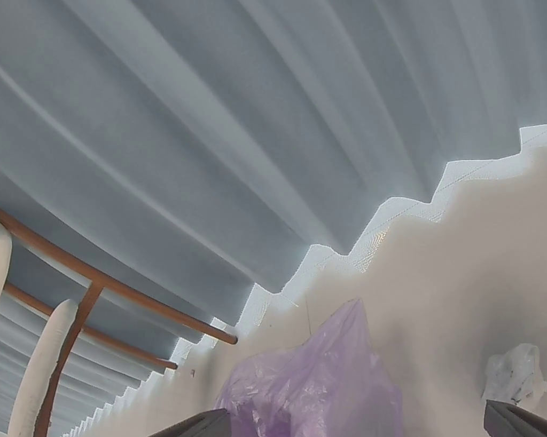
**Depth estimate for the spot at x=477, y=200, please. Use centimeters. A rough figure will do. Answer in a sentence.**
The depth of the spot at x=477, y=200 is 49 centimeters.

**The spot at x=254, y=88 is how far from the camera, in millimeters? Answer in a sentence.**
Along the camera's viewing axis, the spot at x=254, y=88 is 479 millimeters out.

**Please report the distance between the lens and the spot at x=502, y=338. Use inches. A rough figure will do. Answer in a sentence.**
The spot at x=502, y=338 sits 11 inches from the camera.

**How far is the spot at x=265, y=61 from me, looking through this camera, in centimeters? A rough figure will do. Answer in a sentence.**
From the viewpoint of this photo, the spot at x=265, y=61 is 48 centimeters away.

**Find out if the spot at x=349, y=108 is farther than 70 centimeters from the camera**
no

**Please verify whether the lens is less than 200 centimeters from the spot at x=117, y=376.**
yes

